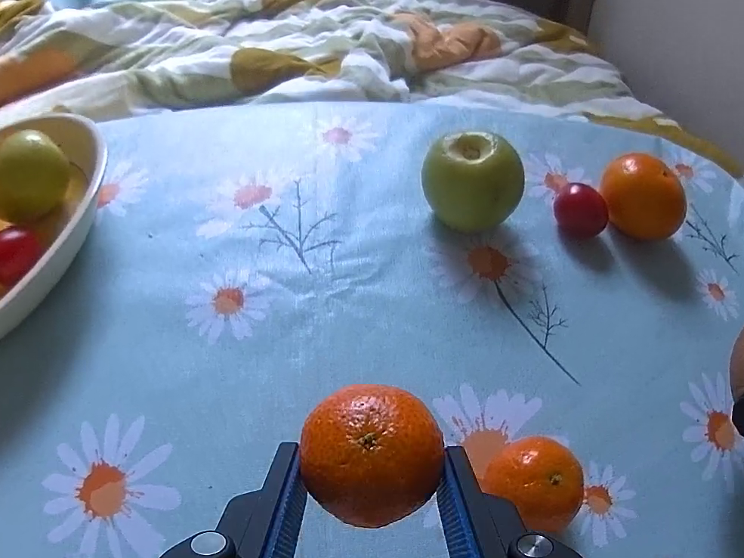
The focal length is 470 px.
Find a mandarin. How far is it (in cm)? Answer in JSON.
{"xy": [369, 444], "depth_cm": 10.0}
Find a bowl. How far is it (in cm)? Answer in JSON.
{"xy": [0, 311], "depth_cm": 15.3}
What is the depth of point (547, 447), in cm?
15.2
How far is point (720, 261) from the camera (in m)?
0.26
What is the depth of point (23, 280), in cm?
16.1
